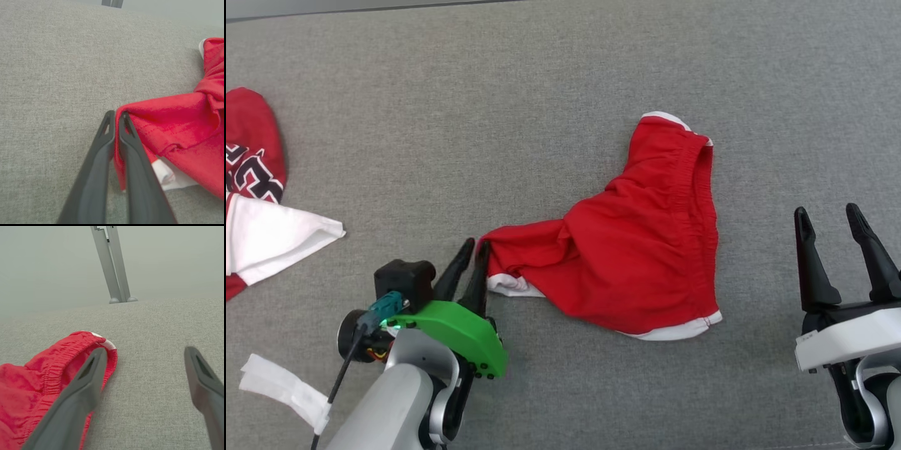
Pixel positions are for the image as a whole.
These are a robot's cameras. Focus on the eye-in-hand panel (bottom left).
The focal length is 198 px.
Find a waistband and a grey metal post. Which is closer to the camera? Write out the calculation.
Waistband: pixel (57, 370), depth ≈ 19.0 cm
Grey metal post: pixel (107, 245), depth ≈ 61.6 cm
Depths: 19.0 < 61.6
Answer: waistband
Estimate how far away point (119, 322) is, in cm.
33.9
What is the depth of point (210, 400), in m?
0.08
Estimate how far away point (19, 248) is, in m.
0.65
